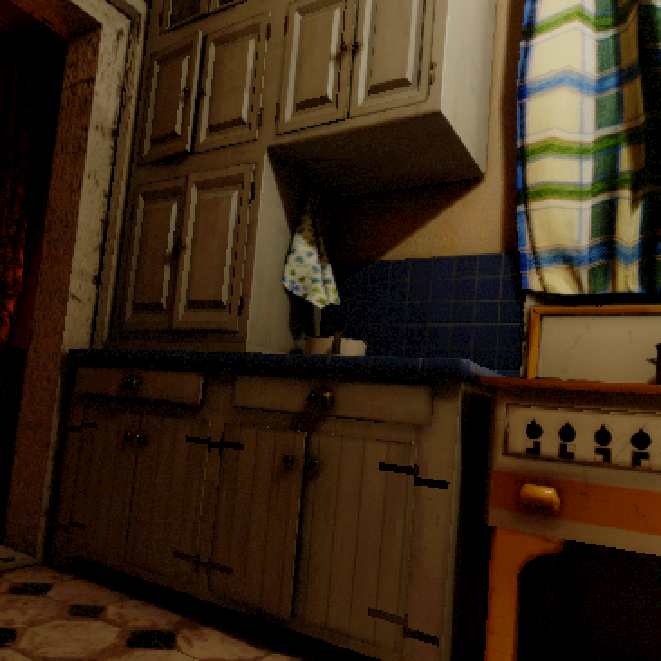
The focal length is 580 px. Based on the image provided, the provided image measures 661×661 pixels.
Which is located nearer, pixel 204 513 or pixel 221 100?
pixel 204 513

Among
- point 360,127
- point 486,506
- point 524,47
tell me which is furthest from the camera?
point 524,47

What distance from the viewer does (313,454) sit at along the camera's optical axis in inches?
61.0

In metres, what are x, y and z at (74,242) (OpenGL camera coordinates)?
(-1.00, 0.34, -2.18)

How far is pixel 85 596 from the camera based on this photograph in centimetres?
175

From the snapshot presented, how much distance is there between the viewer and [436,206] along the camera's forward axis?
2235 millimetres

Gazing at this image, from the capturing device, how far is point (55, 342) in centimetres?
214

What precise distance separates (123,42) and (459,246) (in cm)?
162

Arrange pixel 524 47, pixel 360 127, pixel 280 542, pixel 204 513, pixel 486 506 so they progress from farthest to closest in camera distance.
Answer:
1. pixel 524 47
2. pixel 360 127
3. pixel 204 513
4. pixel 280 542
5. pixel 486 506

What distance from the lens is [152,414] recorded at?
186cm

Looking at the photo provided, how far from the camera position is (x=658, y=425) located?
121 centimetres

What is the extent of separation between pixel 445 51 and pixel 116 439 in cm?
160

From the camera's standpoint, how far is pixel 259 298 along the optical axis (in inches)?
78.0

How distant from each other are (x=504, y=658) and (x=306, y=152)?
5.26 ft

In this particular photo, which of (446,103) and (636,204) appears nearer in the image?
(446,103)

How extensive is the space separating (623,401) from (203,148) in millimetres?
1635

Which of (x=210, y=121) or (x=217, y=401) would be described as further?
(x=210, y=121)

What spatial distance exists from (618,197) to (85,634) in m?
2.01

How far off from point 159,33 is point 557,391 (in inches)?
83.3

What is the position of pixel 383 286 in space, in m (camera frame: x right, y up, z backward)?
(0.19, 0.16, -2.25)

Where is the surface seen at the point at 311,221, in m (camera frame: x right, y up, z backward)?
(-0.08, 0.40, -2.19)

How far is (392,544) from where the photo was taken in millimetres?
1408

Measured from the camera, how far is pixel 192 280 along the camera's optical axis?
2.06 meters
